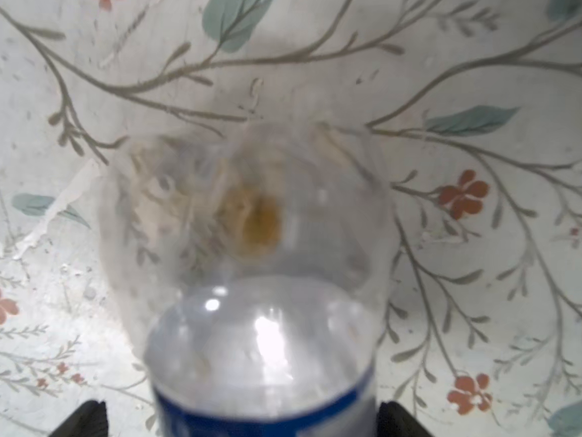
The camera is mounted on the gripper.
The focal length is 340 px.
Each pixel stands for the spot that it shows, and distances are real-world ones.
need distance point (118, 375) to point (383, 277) roughly 0.102 m
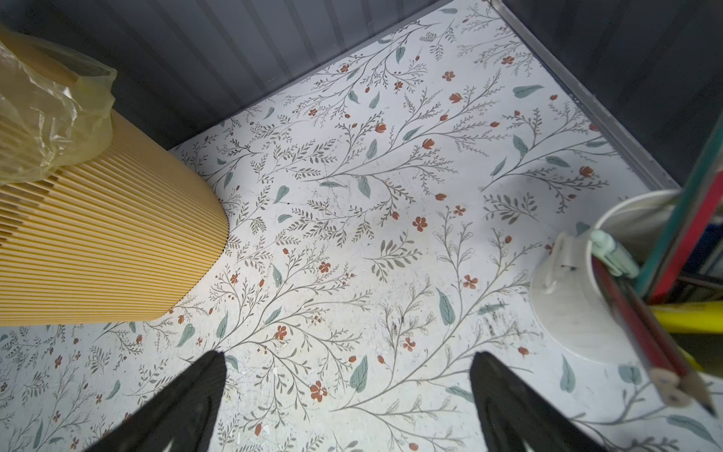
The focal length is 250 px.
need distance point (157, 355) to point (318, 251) roughly 0.267 m
